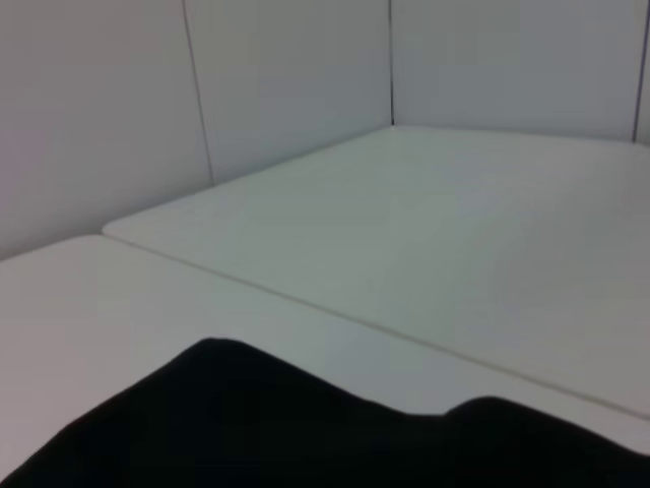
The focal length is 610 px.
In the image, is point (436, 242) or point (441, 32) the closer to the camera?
point (436, 242)

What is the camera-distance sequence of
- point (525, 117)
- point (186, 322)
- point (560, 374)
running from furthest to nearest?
point (525, 117), point (186, 322), point (560, 374)

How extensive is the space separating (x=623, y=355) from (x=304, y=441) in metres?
0.208

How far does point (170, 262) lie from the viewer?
60.3cm

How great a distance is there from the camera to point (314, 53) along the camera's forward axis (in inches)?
36.81

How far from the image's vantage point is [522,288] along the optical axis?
19.06 inches

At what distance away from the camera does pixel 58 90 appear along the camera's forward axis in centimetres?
67.3

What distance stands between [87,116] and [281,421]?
0.499 meters

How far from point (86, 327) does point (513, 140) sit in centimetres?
68.5

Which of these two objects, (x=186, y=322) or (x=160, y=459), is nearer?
(x=160, y=459)

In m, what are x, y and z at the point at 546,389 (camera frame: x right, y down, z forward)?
(0.126, 0.084, 0.362)

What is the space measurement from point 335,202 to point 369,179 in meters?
0.100

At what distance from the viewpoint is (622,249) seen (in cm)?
53.7

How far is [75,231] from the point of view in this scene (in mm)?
725

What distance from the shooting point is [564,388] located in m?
0.361

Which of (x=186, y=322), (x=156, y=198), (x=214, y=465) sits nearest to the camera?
(x=214, y=465)

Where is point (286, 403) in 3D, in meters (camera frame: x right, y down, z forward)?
(-0.026, 0.093, 0.364)

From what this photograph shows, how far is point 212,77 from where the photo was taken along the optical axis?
0.815 m

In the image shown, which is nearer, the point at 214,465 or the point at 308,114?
the point at 214,465

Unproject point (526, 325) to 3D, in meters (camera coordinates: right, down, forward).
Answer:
(0.136, 0.056, 0.432)

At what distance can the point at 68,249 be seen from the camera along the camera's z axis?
0.660 metres

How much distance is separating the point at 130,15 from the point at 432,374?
1.824ft

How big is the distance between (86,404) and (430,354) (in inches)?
8.69
